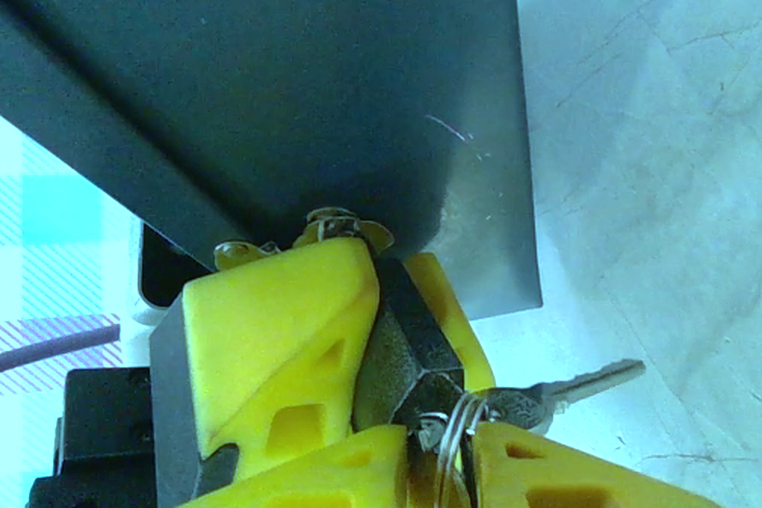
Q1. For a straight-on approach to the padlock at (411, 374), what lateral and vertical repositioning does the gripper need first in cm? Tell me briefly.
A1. 0.4cm left and 1.3cm up should do it.

